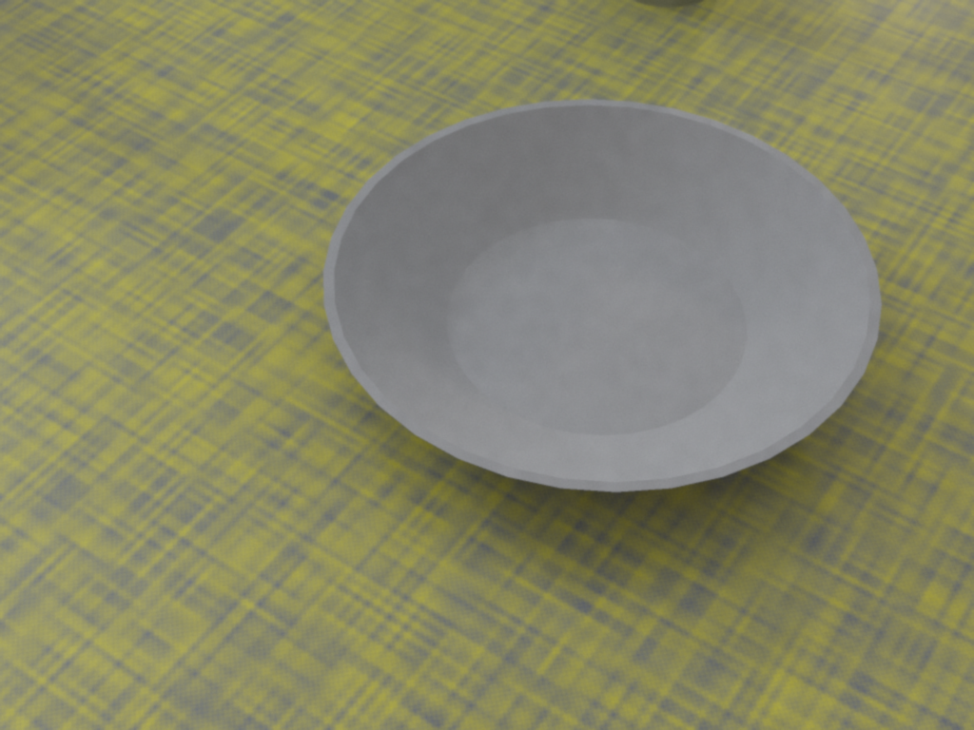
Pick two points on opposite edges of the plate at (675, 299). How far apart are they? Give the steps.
Actual size: about 15.3 cm
Opposite edges: (324, 275), (880, 314)
Size in the image = sqrt((880 - 324)^2 + (314 - 275)^2) = 557 px
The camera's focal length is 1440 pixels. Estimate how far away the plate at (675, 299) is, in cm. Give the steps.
Distance from the camera = focal length * actual size / size in the image = 1440 * 15.3 / 557 = 39.6 cm
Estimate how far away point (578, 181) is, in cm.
44.9
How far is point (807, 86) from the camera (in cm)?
49.7
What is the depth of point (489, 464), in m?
0.356
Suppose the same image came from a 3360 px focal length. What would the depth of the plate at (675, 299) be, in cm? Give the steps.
Distance from the camera = focal length * actual size / size in the image = 3360 * 15.3 / 557 = 92.3 cm
